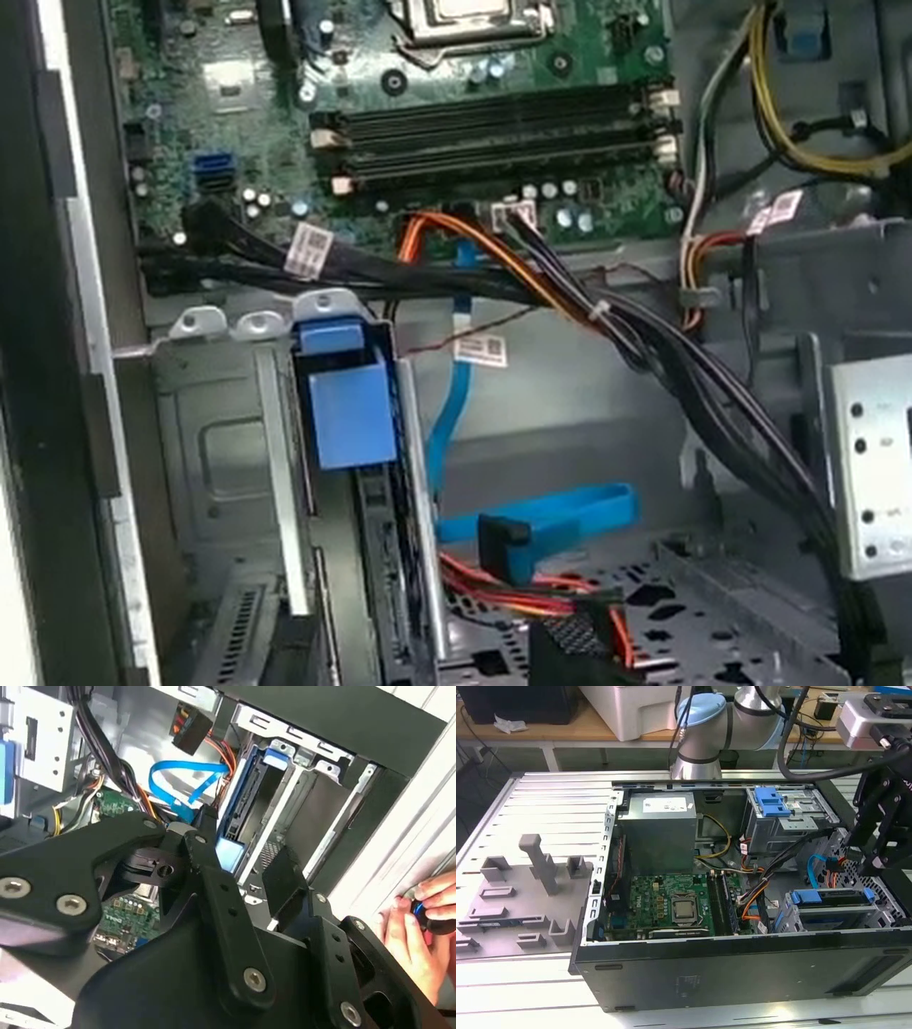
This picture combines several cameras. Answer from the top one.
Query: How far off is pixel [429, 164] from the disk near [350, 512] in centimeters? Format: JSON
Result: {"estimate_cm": 17.8}
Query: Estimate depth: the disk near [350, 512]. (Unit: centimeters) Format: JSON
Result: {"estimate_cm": 22.5}
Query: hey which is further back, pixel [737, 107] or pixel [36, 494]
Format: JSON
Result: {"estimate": "pixel [737, 107]"}
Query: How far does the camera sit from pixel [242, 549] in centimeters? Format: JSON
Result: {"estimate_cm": 36.6}
